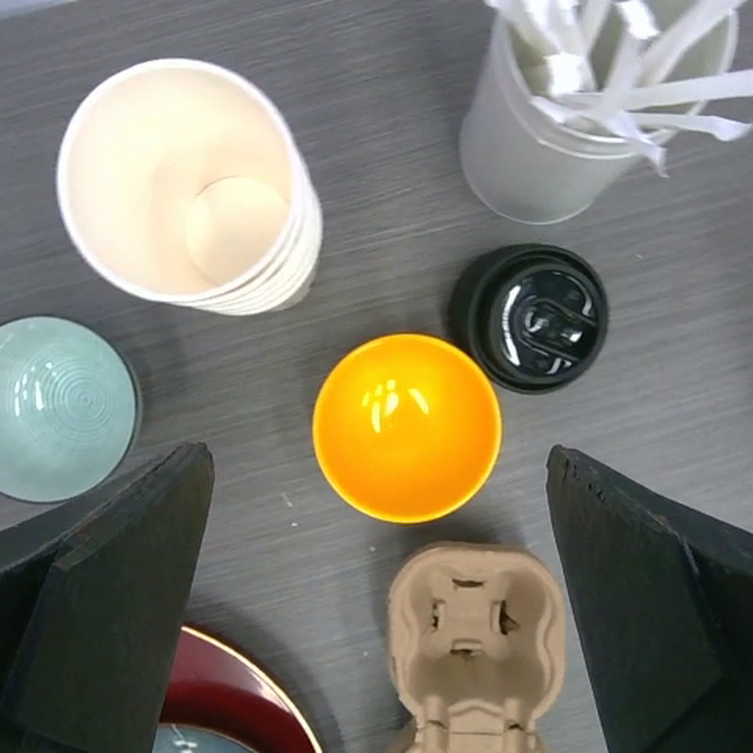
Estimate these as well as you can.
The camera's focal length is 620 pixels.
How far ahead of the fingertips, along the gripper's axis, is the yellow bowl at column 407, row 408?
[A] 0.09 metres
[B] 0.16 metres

[B]

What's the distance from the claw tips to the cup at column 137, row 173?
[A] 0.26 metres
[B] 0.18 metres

[B]

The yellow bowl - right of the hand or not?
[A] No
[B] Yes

[B]

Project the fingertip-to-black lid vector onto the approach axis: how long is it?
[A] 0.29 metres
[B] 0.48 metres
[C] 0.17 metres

[C]

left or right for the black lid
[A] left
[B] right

[B]

